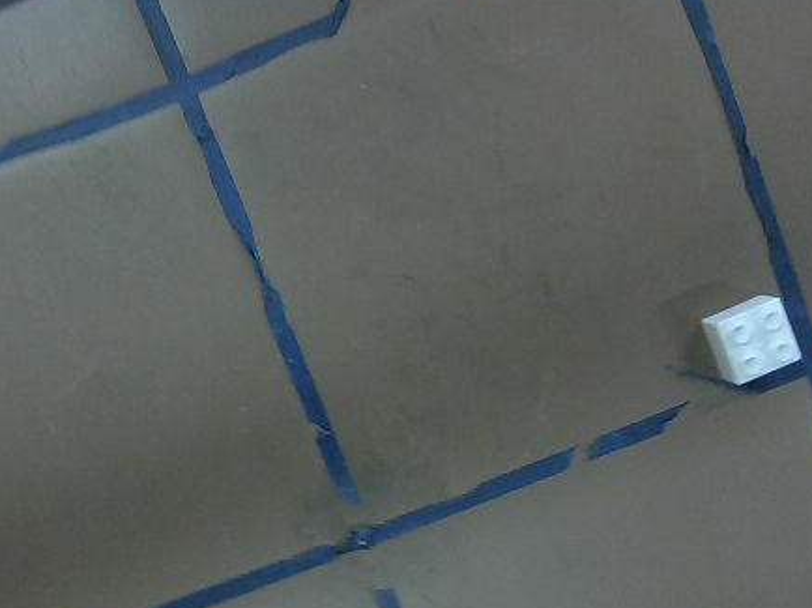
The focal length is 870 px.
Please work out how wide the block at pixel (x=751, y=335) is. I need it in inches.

It measures about 1.4 in.

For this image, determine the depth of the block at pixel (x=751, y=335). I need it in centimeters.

40.8 cm.

